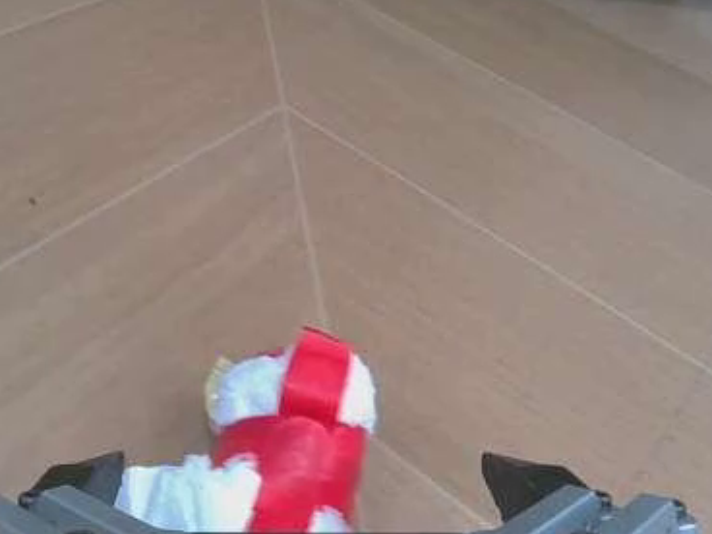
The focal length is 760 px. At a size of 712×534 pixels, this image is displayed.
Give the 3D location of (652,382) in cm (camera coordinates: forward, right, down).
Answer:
(34.3, 12.8, 5.0)

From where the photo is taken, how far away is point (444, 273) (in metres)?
0.357

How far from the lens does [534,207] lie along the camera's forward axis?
411 millimetres

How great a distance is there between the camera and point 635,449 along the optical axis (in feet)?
1.029

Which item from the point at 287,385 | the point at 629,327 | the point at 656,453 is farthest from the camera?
the point at 629,327

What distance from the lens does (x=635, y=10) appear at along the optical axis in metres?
0.626

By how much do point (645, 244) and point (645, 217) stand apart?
0.024 metres

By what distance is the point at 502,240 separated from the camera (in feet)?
1.259

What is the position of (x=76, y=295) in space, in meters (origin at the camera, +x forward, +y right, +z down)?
(0.290, -0.111, 0.011)

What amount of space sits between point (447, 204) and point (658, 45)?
0.296 m

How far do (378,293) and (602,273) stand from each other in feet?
0.399

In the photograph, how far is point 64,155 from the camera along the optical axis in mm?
345

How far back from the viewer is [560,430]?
0.309m

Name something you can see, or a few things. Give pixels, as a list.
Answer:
- wrapper (267, 447)

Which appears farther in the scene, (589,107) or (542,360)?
(589,107)

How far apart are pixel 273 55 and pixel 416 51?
9.8 centimetres

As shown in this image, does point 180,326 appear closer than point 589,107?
Yes

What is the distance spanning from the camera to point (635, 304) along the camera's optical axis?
376 mm
